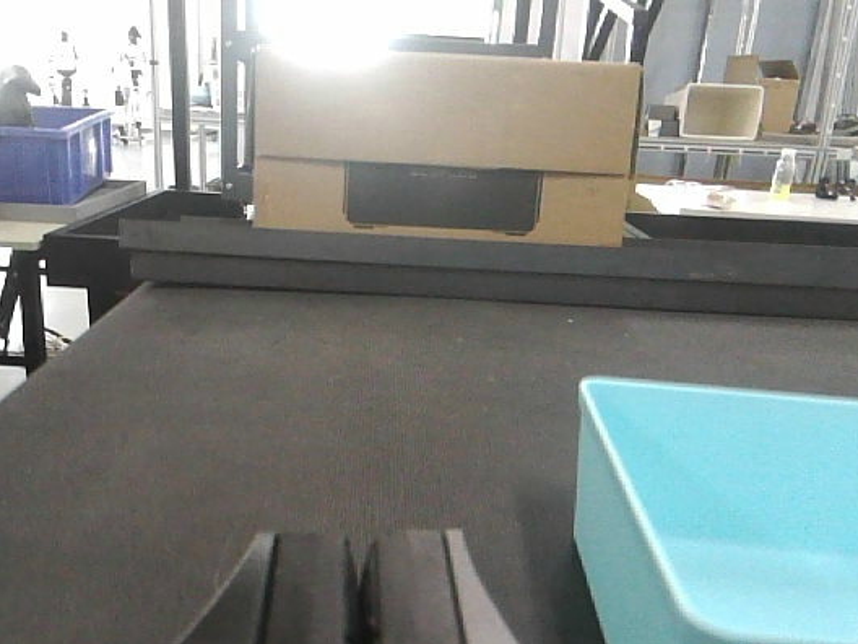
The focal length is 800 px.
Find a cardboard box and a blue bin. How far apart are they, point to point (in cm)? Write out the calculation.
Cardboard box: pixel (415, 145), depth ≈ 99.7 cm
Blue bin: pixel (728, 504), depth ≈ 48.5 cm
Offset in the image plane ≈ 37.8 cm
Depth offset = 99.7 - 48.5 = 51.2 cm
Straight-line distance = √(offset in the image plane² + depth offset²) = √(37.8² + 51.2²) = 63.6 cm
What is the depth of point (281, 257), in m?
1.007
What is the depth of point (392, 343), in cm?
84.0
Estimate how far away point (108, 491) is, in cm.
53.2
